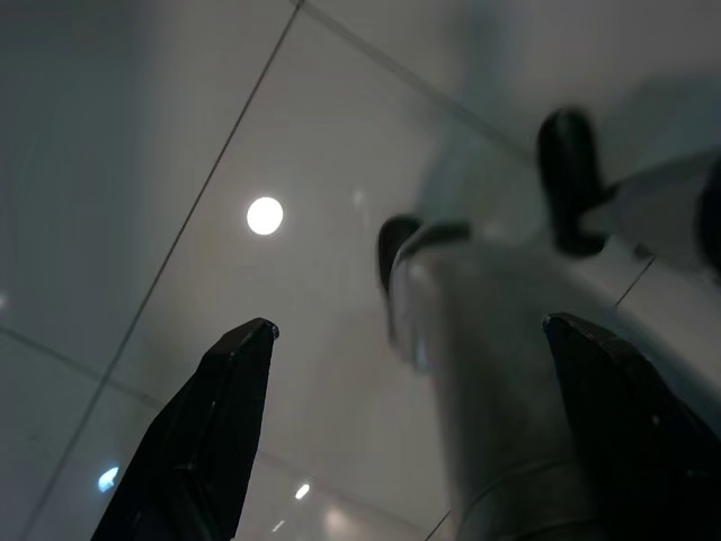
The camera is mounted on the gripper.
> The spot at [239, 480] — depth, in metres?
About 0.085 m.
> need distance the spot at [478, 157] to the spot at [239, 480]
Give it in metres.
Around 0.600 m, point to point.
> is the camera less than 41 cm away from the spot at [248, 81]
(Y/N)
N
